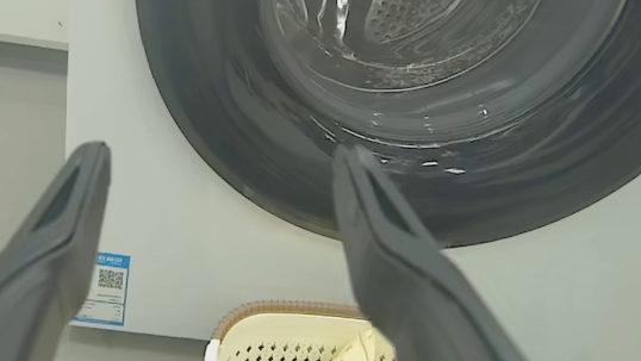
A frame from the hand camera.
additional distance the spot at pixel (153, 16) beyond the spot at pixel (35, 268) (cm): 34.3
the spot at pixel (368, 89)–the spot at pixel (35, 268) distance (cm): 49.7
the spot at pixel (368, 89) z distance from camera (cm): 56.5
